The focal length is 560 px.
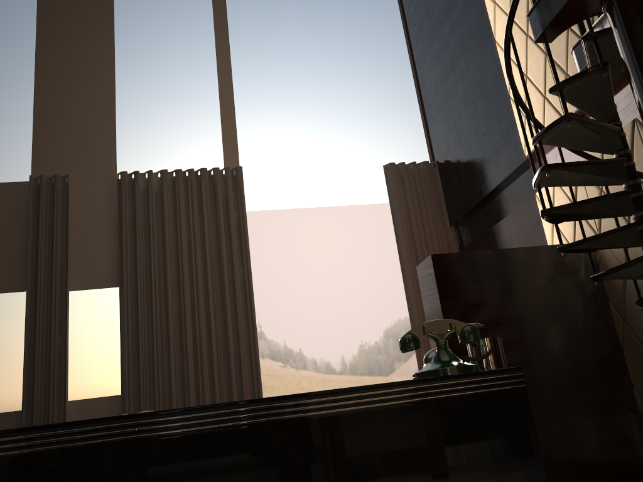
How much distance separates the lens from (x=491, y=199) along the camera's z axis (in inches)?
217

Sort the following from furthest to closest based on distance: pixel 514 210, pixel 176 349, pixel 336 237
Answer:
1. pixel 336 237
2. pixel 176 349
3. pixel 514 210

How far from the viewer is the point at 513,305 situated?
371 centimetres

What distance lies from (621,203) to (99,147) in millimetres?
5203

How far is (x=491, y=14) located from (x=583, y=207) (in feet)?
9.61

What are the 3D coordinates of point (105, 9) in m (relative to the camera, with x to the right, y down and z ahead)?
(-2.59, -2.77, 6.66)

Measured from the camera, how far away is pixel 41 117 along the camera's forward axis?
20.0ft

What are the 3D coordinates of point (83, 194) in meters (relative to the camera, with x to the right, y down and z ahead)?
(-2.52, -0.50, 5.90)

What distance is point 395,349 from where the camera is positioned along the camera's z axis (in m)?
6.55

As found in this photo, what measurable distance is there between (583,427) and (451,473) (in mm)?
2904

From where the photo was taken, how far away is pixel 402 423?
1103 millimetres

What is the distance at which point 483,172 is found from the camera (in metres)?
5.52

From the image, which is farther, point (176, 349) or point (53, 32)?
point (53, 32)

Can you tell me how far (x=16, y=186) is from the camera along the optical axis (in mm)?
5810

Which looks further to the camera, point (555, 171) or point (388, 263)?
point (388, 263)

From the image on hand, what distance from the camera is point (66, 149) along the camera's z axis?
603 centimetres

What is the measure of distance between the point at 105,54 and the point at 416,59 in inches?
147

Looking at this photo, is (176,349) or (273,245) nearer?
(176,349)

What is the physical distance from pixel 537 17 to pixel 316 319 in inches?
176

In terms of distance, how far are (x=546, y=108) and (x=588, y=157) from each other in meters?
1.21

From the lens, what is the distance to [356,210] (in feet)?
23.1

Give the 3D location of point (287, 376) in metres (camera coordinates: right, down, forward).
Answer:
(-0.38, 1.52, 6.26)

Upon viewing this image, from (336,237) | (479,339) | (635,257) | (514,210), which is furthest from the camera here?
(336,237)
